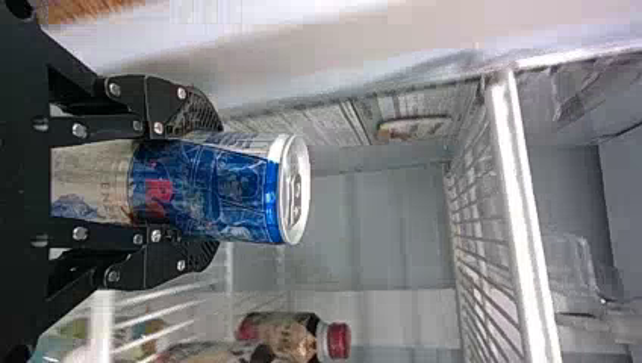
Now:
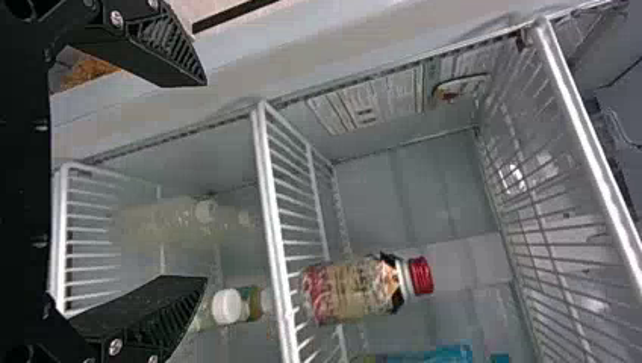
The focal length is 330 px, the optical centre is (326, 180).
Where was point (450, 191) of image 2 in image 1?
[408, 230]
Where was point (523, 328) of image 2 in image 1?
out of view
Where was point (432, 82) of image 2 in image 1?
[372, 119]
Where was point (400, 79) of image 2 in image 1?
[323, 113]
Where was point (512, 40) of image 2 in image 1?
[472, 86]
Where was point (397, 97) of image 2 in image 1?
[329, 129]
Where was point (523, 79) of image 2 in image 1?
[482, 140]
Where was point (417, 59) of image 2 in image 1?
[334, 98]
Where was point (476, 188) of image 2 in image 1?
[438, 231]
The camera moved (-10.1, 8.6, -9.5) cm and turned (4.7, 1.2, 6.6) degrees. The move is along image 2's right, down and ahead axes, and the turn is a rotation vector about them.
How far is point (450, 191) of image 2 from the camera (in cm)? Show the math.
Same point in image 1: (408, 230)
Lens distortion: small
Corrected for the turn = (408, 230) rotated by (-4.7, -1.2, -6.6) degrees = (409, 248)
Parallax in y = 248 - 191 = 57 px
Pixels from centre = 248 - 180 = 68 px
Depth = (focal length · move down - pixels from centre · move ahead) / parallax = (330 · 8.6 - 68 · (-9.5)) / 57 = (2838 - (-646)) / 57 = 3484 / 57 = 61.1 cm
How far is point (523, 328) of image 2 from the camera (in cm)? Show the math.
Same point in image 1: out of view, so can't triangulate
Depth ≈ 53.7 cm
